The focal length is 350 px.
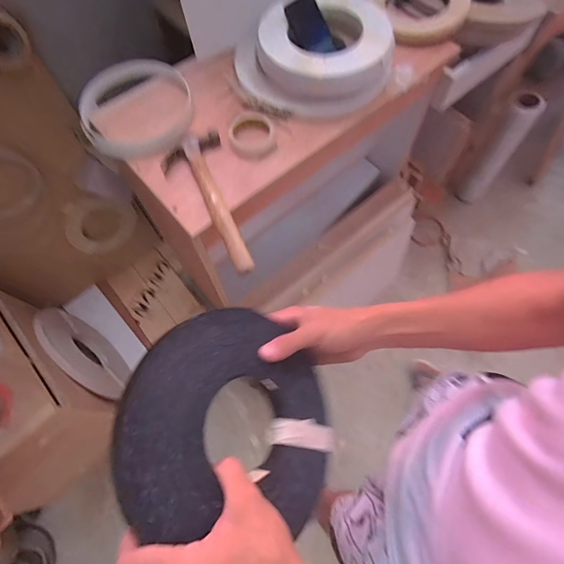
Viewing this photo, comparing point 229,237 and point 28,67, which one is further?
point 28,67

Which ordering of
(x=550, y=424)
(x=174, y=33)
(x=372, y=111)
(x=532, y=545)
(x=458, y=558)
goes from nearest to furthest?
(x=532, y=545)
(x=550, y=424)
(x=458, y=558)
(x=372, y=111)
(x=174, y=33)

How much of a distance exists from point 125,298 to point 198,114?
0.992 meters

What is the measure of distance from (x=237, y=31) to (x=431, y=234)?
4.040ft

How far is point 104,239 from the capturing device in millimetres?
1415

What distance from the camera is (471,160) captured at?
1.556 m

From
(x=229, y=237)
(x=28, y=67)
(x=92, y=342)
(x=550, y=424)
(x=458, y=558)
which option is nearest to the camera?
(x=550, y=424)

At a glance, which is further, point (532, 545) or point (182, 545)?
point (182, 545)

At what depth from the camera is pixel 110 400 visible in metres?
1.088

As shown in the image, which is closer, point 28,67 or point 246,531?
point 246,531

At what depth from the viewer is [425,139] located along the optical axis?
1.447m

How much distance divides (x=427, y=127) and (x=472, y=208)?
516 millimetres

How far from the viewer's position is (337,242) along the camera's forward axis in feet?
3.852

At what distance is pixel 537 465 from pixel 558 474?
2.1 centimetres

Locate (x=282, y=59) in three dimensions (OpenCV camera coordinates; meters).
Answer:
(0.000, -0.447, 0.705)

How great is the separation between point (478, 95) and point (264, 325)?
1.332 m

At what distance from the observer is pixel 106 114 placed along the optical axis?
0.759 metres

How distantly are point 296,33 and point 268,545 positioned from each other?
90.6cm

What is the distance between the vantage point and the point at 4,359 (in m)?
0.875

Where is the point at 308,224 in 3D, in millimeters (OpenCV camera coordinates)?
(87, -190, 1164)

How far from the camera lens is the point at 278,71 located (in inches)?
28.23

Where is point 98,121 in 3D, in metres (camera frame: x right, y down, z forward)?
(-0.397, -0.347, 0.757)

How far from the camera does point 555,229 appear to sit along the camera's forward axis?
166.5 centimetres
